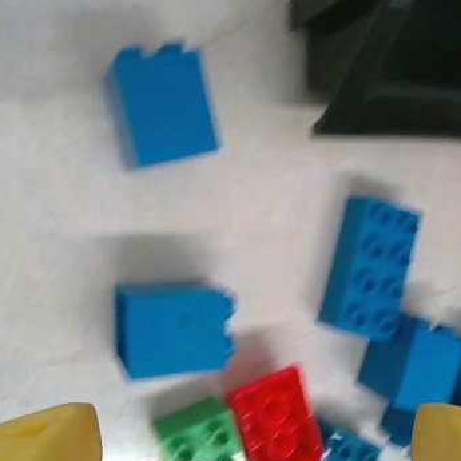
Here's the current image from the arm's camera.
Starting your eye at the red lego at column 279, row 432 in the image and moving it to the large blue lego at column 372, row 259, does your gaze move right or left? -> Right.
If a laser pointer held at the red lego at column 279, row 432 put its dot on the large blue lego at column 372, row 259, in which direction across the image was it shining, left or right? -> Right.
